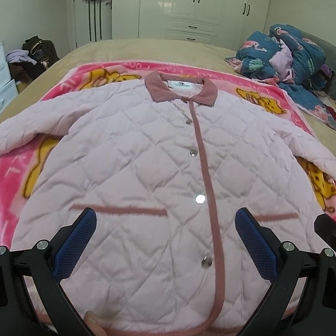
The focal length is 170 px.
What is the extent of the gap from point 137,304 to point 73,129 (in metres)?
0.339

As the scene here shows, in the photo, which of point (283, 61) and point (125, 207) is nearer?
point (125, 207)

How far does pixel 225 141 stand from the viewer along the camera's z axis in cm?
35.5

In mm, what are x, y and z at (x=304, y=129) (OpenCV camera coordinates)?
(546, -149, 501)

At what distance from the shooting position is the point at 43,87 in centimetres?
53.0

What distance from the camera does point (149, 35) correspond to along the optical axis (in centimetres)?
194.8

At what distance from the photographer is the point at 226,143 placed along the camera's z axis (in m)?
0.350

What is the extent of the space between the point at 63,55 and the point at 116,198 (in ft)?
11.047

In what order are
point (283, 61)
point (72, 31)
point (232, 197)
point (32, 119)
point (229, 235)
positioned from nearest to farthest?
point (229, 235), point (232, 197), point (32, 119), point (283, 61), point (72, 31)

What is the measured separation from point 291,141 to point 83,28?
139.67 inches

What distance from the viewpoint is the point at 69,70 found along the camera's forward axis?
656mm

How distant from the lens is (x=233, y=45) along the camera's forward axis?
2.081 metres

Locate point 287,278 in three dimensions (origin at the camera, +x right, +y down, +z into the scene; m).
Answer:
(0.050, 0.046, 0.046)

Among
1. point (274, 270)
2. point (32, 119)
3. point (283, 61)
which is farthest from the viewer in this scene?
point (283, 61)

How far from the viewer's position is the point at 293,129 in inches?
15.28

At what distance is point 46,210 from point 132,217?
138 millimetres

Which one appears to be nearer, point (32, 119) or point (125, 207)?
point (125, 207)

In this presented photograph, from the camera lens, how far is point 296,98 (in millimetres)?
685

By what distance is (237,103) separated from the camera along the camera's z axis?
1.562 ft

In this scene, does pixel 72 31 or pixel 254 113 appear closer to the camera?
pixel 254 113

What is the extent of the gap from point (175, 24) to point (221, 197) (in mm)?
2648

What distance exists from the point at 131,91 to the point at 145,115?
0.403 ft

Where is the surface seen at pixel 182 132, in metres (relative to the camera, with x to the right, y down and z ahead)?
(0.032, -0.078, 0.362)
